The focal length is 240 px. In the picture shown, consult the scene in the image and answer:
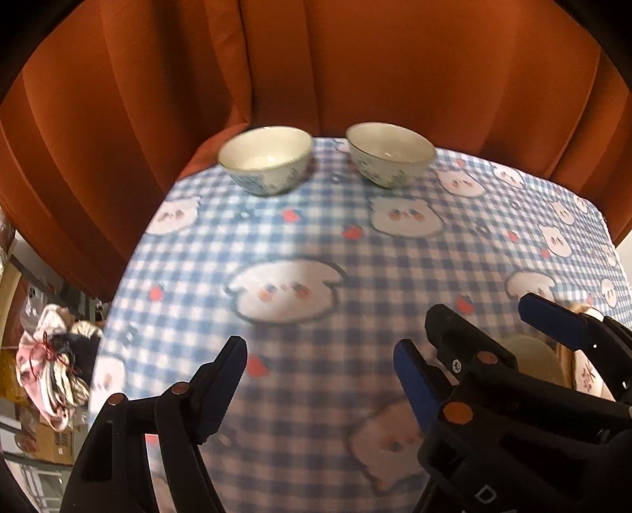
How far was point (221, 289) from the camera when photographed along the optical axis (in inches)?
9.61

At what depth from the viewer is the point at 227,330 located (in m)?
0.220

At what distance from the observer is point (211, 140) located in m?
0.347

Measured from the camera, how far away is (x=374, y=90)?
31.8 centimetres

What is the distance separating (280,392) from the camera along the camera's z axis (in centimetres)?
19.0

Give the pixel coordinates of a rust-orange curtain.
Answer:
[316, 59]

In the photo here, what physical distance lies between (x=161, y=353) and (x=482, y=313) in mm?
347

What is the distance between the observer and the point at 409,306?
0.762ft

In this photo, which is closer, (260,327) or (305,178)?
(260,327)

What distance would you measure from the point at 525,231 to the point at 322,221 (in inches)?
13.63

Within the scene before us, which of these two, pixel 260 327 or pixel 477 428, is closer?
pixel 477 428

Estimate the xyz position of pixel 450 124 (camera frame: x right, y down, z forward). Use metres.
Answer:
(0.257, -0.294, 0.354)

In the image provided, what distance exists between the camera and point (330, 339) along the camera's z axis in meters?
0.216

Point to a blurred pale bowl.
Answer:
[529, 355]

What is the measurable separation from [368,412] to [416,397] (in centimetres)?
12.6

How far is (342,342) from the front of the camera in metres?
0.214

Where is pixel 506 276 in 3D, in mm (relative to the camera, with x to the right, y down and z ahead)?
(245, 1, 248)

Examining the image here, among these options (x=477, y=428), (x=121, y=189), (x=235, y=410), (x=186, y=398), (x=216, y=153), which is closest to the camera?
(x=477, y=428)
